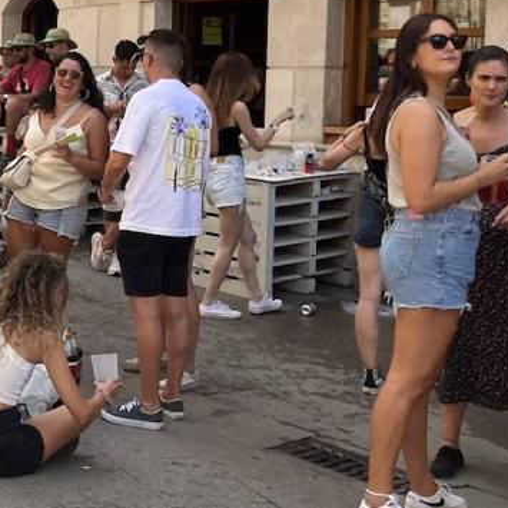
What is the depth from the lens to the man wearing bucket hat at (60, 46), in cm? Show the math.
Opposite edges: (45, 53), (73, 40)
Real span parallel to the image plane ~ 26.7 cm
Span in pixels = sqrt((73 - 45)**2 + (53 - 40)**2) = 31 px
Focal length ~ 1210 px
Depth = focal length * real span / span in pixels = 1210 * 26.7 / 31 = 1042.2 cm
